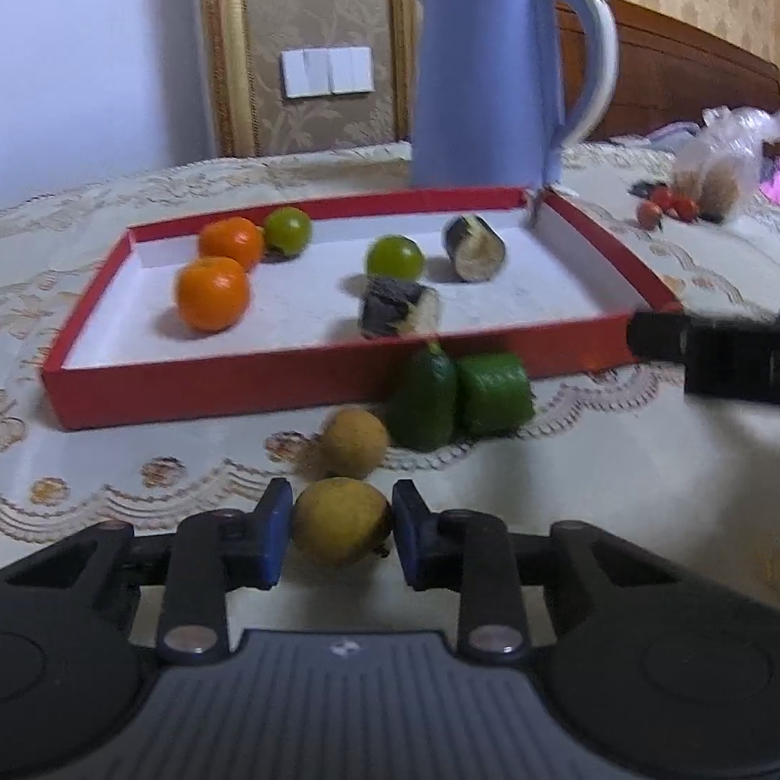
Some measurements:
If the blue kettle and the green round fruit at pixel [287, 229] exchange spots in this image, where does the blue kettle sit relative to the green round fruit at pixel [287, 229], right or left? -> Left
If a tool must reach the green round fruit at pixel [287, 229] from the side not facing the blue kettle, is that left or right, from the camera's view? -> Left
